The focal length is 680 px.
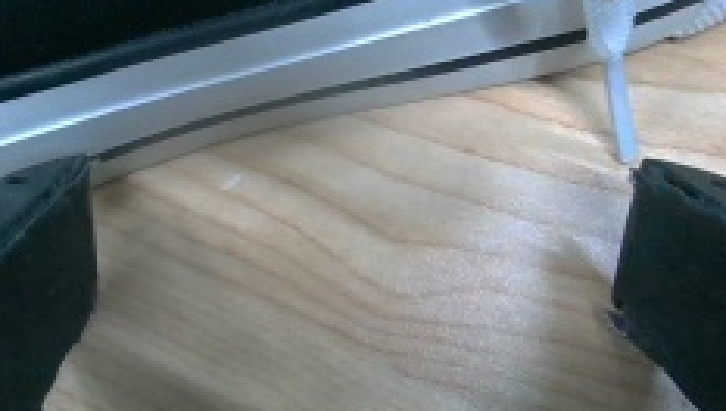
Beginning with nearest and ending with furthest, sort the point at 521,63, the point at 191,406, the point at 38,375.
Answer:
1. the point at 38,375
2. the point at 191,406
3. the point at 521,63

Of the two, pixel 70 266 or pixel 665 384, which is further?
pixel 665 384

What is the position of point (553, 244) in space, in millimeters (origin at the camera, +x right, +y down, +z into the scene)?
(30, 6, 111)

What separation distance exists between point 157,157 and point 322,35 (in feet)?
0.12

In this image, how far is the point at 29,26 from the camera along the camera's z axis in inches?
2.95

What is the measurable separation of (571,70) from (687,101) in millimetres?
20

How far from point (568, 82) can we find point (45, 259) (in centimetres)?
9.3

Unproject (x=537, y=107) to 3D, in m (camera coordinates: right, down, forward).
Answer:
(0.030, -0.017, 0.122)

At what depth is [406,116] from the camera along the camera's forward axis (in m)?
0.12

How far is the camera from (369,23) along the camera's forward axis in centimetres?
9.3

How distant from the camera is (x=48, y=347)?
0.07m

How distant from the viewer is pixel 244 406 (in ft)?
0.32

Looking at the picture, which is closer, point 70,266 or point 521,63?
point 70,266

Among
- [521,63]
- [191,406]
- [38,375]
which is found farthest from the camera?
[521,63]

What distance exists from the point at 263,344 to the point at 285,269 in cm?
1.2

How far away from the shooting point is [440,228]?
110 mm

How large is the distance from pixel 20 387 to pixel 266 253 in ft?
0.15

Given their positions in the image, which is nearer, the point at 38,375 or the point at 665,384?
the point at 38,375

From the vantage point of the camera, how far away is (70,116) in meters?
0.09

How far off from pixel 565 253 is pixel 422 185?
2.5 centimetres

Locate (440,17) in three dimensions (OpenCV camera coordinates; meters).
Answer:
(0.011, -0.027, 0.098)

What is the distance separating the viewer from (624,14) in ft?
0.34

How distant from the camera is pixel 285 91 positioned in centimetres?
9.9
